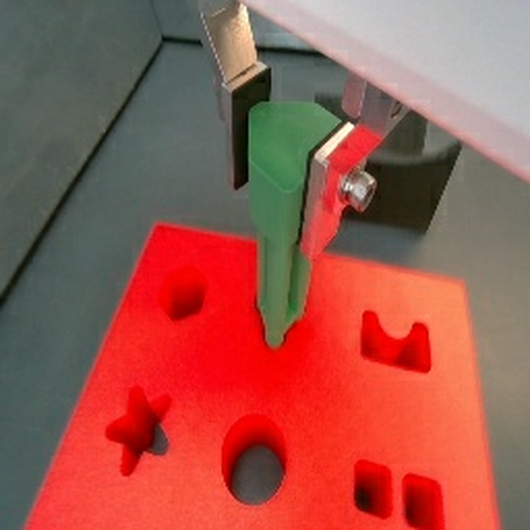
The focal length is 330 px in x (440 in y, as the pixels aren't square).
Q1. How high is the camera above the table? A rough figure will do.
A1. Roughly 9 inches.

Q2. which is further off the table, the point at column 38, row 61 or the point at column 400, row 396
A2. The point at column 38, row 61.

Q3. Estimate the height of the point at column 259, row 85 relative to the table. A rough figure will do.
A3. Roughly 6 inches.

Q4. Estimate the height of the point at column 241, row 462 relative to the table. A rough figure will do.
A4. Roughly 0 inches.

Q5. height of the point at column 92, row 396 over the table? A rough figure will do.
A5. Roughly 2 inches.

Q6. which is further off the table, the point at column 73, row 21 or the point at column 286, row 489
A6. The point at column 73, row 21.

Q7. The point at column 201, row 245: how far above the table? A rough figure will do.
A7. Roughly 2 inches.

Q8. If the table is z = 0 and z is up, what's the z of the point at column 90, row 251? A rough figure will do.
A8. Roughly 0 inches.

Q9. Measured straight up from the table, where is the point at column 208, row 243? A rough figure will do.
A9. Roughly 2 inches.

